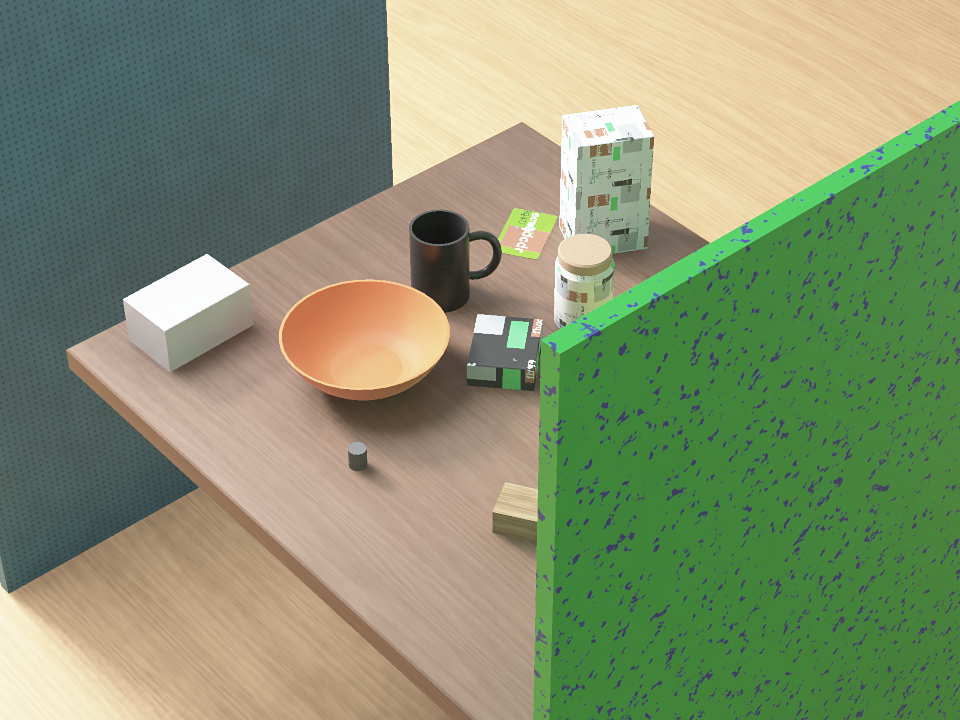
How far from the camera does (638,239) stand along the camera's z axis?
7.808 ft

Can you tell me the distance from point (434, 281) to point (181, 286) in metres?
0.274

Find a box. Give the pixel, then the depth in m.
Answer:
(505, 352), 2.209 m

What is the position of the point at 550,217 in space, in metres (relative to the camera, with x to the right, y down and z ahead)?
(0.083, -0.167, 2.437)

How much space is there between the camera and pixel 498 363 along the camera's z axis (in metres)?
2.196

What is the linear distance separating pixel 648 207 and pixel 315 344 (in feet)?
1.359

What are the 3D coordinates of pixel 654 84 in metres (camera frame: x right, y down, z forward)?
(0.315, -0.497, 3.754)

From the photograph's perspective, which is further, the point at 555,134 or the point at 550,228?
the point at 555,134

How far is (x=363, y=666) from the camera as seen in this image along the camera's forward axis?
2720 mm

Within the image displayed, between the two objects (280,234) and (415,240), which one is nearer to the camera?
(415,240)

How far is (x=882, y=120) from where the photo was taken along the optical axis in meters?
3.665

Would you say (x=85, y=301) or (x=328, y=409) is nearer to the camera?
(x=328, y=409)

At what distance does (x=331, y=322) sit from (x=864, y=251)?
2.438 ft

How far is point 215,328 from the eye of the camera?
2.249 m

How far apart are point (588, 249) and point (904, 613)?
0.503 m

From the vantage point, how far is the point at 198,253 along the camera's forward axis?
2732mm

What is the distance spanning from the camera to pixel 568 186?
2.347m

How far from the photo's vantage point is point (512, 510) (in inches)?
80.00

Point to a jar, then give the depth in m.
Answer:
(582, 277), 2.217 m
